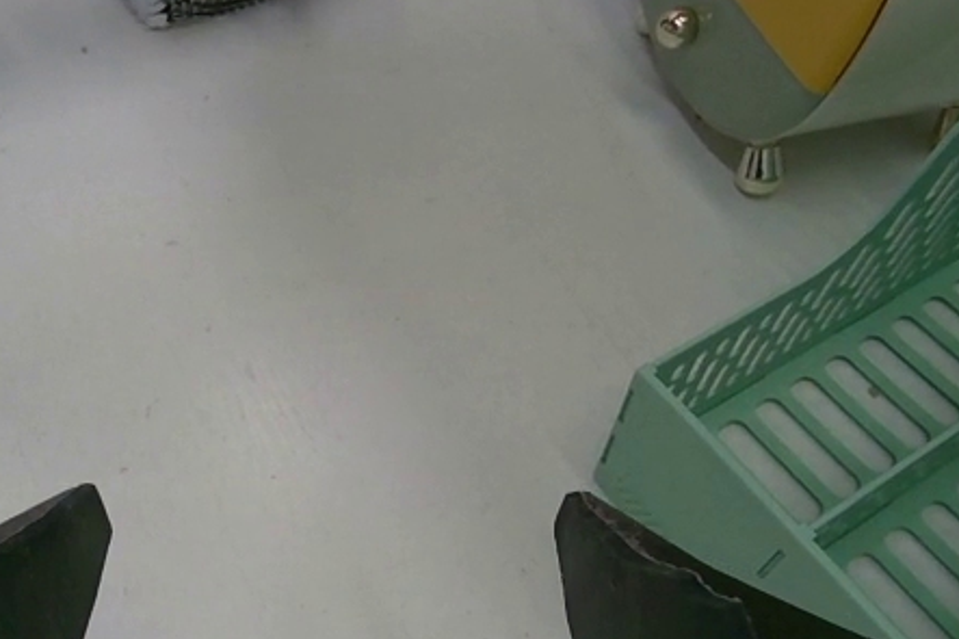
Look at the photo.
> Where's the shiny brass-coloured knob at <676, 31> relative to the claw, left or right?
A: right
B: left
A: right
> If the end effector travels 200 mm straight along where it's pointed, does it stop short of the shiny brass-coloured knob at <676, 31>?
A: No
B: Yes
B: Yes
